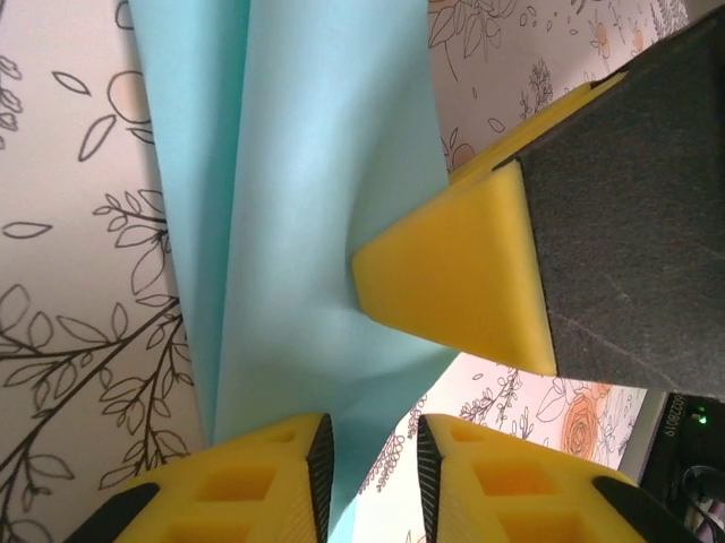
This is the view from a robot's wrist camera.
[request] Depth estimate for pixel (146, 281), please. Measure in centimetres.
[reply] 7.6 centimetres
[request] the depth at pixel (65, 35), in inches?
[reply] 2.7 inches
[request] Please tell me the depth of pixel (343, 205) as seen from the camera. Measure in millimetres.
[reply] 89 millimetres
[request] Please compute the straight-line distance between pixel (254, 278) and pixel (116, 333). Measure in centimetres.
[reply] 2.4 centimetres
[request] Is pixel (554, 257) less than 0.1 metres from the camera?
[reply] Yes
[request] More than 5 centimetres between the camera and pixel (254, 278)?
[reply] Yes
